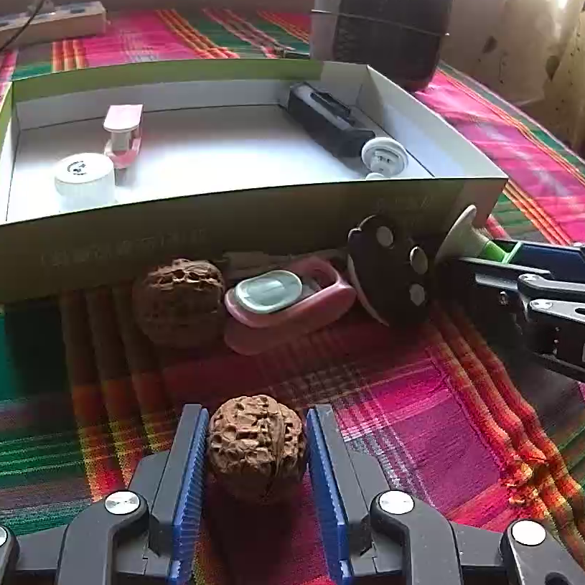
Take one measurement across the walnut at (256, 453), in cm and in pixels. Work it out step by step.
Real span ~ 2.8 cm
Edge pixels: (256, 395), (256, 502)
Apparent span = 502 - 395 = 107 px
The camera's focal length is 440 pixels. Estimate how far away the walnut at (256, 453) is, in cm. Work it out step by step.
Distance from the camera = focal length * real span / apparent span = 440 * 2.8 / 107 = 11.5 cm
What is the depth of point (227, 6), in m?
0.521
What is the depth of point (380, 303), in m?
0.155
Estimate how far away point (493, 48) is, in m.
0.667
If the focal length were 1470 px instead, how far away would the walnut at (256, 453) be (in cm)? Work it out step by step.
Distance from the camera = focal length * real span / apparent span = 1470 * 2.8 / 107 = 38.5 cm
